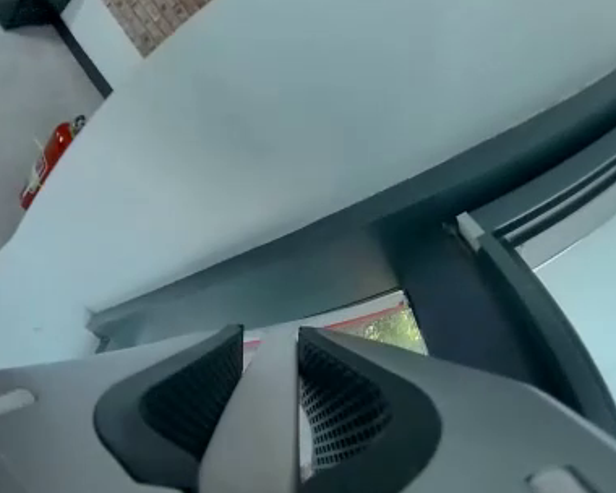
When the point at (57, 219) and the point at (315, 354) are compared by distance to the camera, the closer is the point at (315, 354).
The point at (472, 188) has a depth from the camera of 8.5 inches.
In this image, the depth of the point at (88, 166) is roughly 8.6 inches.
